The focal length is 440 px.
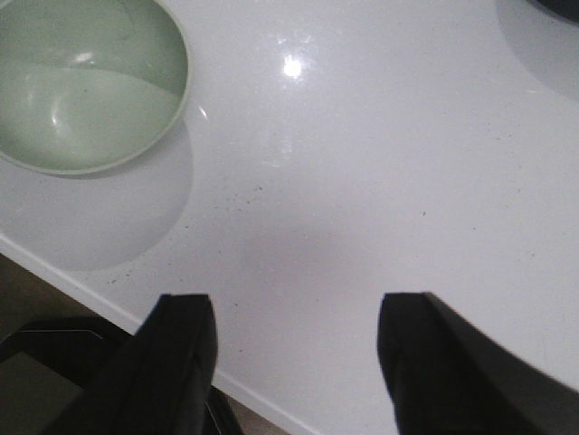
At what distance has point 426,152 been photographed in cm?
33.3

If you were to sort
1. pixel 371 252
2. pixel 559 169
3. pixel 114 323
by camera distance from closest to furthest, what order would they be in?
pixel 114 323 < pixel 371 252 < pixel 559 169

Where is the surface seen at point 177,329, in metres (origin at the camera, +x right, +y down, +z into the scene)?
(-0.023, 0.026, 0.096)

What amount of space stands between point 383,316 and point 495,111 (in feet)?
0.958

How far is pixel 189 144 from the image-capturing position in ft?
1.049

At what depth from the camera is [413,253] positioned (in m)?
0.312

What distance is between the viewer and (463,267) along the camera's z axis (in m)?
0.312

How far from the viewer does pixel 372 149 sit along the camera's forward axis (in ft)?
1.083

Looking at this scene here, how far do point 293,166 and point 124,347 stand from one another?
24.1cm

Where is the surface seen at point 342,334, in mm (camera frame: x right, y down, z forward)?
(37, 84, 294)

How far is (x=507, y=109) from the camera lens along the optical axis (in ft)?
1.138

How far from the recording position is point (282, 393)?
0.283 metres

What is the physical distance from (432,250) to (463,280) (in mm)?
28

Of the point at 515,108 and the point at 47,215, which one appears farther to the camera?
the point at 515,108

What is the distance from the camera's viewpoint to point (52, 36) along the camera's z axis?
0.997ft

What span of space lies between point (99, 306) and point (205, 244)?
7.8 centimetres

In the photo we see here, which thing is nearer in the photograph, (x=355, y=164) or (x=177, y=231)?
(x=177, y=231)
